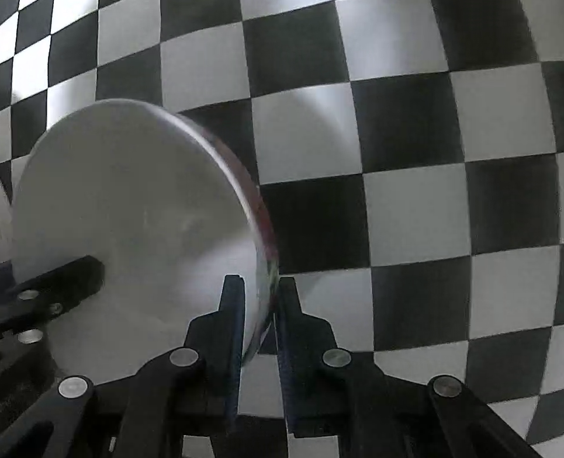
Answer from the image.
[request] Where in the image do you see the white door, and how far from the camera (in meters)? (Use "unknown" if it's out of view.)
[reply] unknown
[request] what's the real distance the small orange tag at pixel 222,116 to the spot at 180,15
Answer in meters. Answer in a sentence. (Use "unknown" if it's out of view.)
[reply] unknown
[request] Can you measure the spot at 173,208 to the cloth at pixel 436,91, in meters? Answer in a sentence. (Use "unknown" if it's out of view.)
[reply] I'd say 0.124 metres.
